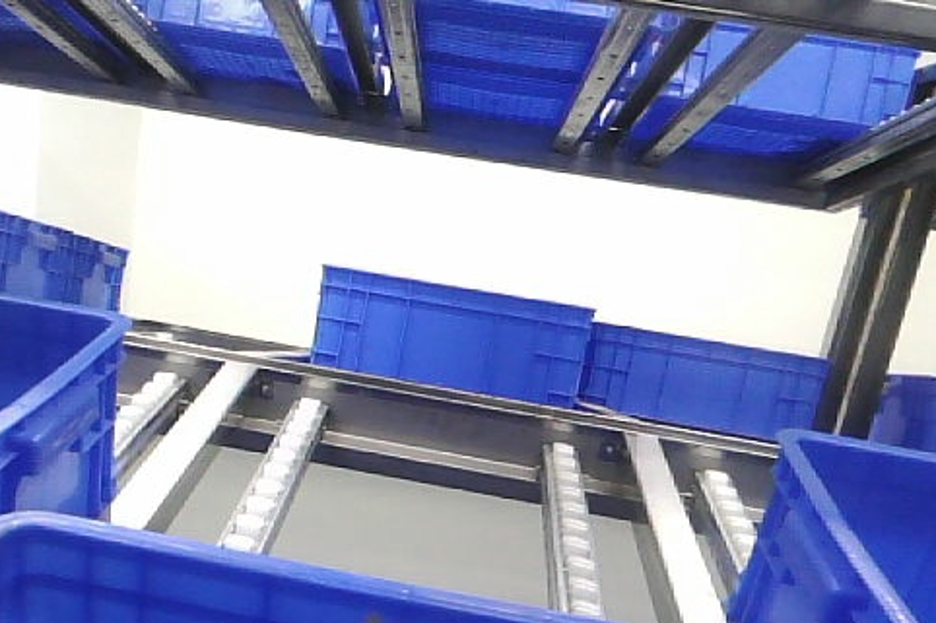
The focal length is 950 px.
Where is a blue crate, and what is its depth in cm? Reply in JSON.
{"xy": [416, 330], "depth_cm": 153.5}
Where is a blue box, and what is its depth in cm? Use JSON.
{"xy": [696, 383], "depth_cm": 185.5}
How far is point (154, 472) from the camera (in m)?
0.895
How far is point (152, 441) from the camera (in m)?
1.048
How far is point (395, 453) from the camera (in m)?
1.143
